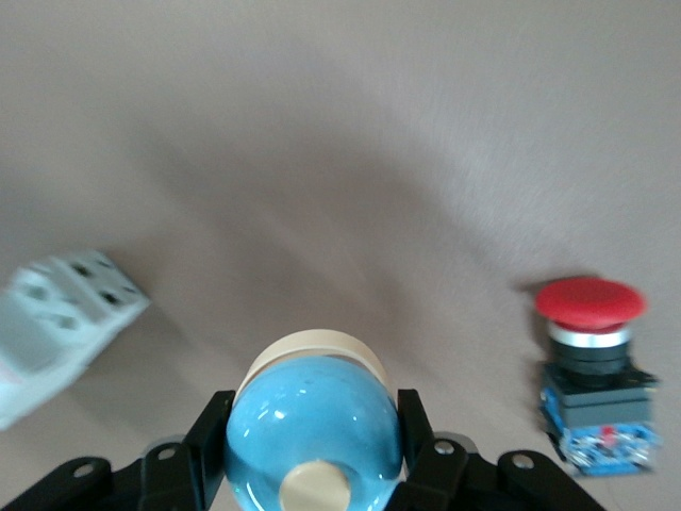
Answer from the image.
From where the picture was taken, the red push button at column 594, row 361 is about 159 millimetres away.
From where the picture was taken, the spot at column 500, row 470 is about 103 millimetres away.
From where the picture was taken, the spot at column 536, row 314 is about 187 millimetres away.
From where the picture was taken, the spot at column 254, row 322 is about 204 millimetres away.
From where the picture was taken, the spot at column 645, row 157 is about 169 millimetres away.
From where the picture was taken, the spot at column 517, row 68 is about 168 millimetres away.
